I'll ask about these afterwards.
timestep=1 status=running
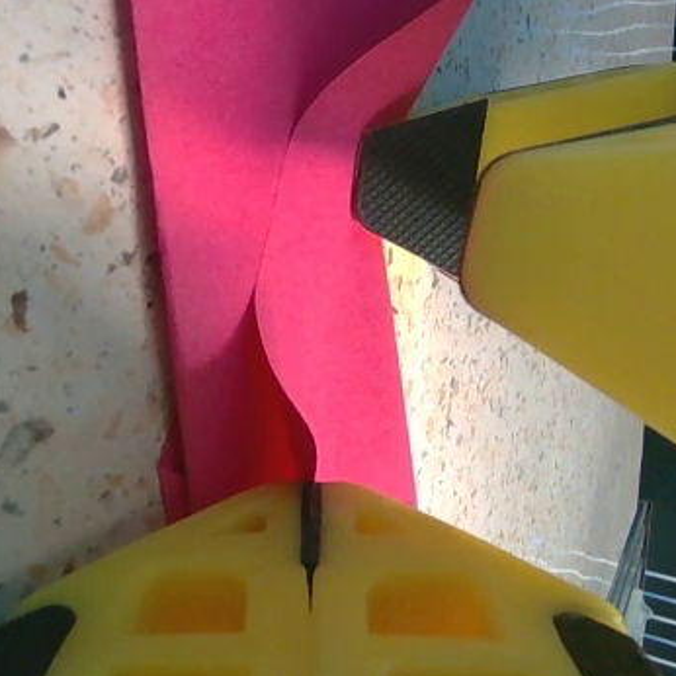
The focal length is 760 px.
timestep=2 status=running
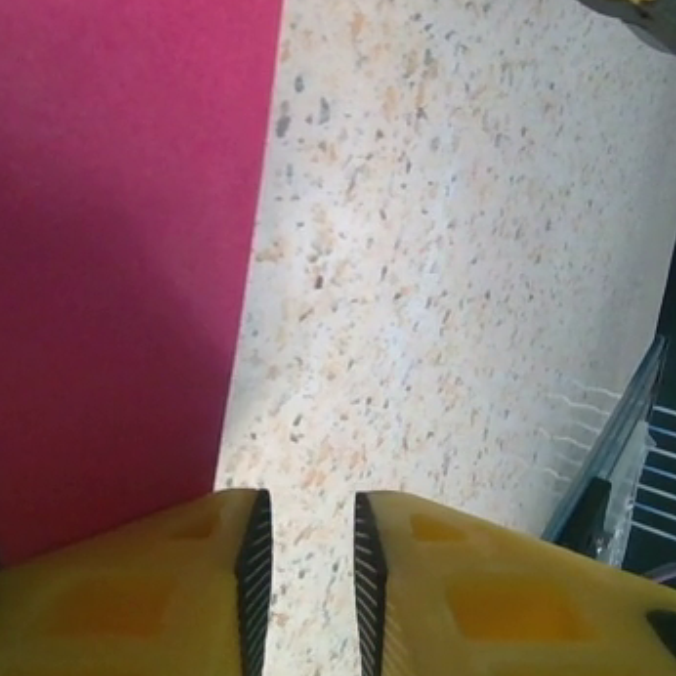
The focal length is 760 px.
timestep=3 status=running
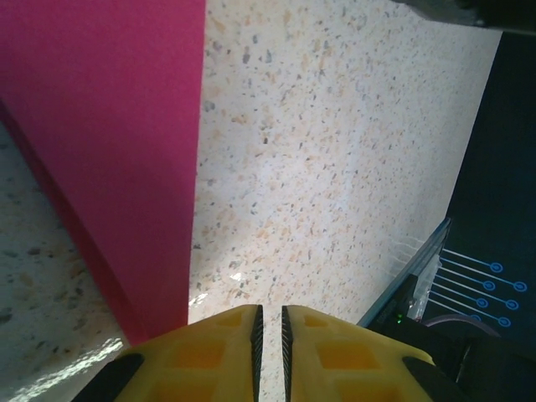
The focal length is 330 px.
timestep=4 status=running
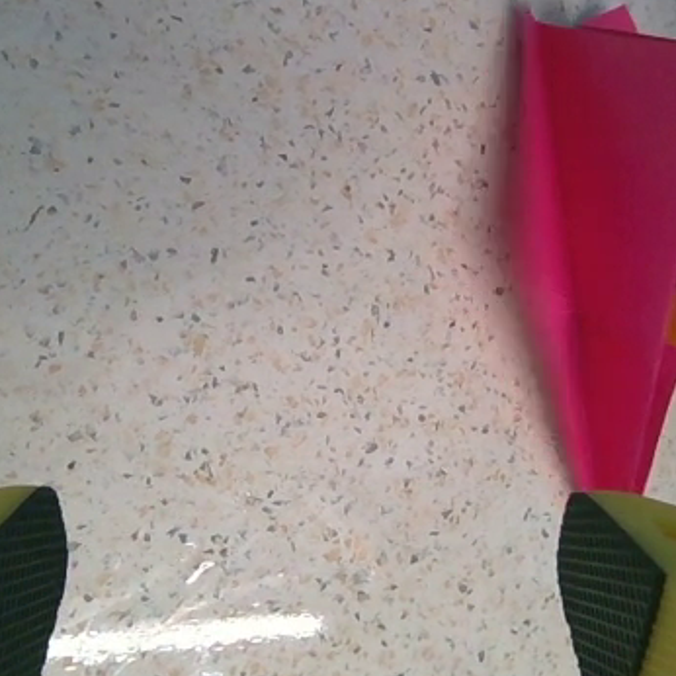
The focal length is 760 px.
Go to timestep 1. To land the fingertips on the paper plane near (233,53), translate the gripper 9 mm left, 53 mm up and 20 mm forward.
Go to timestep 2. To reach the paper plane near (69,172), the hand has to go left.
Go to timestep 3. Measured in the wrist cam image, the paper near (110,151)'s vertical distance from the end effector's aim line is 52 mm up.
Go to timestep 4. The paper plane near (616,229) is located 194 mm from the end effector's fingertips.
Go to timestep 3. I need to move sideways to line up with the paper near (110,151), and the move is 33 mm left.
